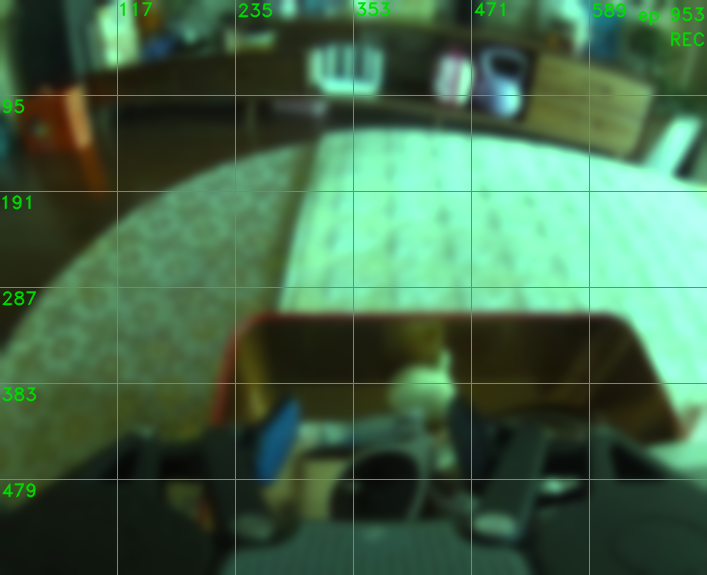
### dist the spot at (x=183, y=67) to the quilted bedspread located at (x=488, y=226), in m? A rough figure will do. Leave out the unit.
1.64

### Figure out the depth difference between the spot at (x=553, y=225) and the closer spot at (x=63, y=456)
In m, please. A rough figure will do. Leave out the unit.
0.16

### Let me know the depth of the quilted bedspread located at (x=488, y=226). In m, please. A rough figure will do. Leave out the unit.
0.32

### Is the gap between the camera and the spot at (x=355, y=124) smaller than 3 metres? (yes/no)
yes

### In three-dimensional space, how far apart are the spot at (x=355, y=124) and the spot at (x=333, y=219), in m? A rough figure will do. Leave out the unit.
1.45

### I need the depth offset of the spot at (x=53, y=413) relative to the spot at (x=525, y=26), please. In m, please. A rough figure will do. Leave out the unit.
-1.20

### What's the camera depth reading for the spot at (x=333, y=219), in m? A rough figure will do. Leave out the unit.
0.32

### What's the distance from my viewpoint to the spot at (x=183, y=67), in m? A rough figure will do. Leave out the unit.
1.44

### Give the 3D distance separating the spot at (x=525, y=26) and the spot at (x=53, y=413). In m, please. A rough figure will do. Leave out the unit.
1.91

